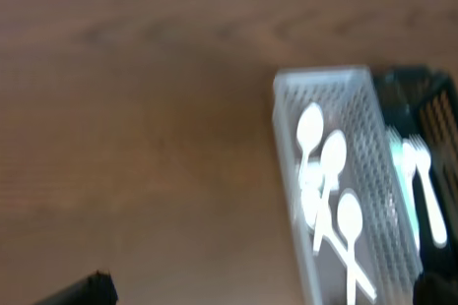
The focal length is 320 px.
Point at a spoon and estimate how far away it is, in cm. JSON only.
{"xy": [310, 122], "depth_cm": 47.5}
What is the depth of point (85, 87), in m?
0.450
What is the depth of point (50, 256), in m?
0.386
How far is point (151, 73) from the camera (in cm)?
47.0
